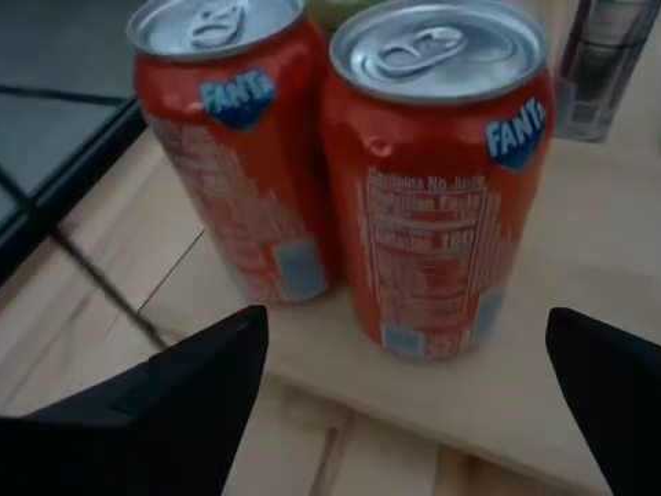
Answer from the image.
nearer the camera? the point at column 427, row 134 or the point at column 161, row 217 The point at column 427, row 134.
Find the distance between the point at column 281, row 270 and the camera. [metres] Approximately 0.187 metres.
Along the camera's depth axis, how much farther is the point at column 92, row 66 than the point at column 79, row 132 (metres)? Approximately 0.372 metres.
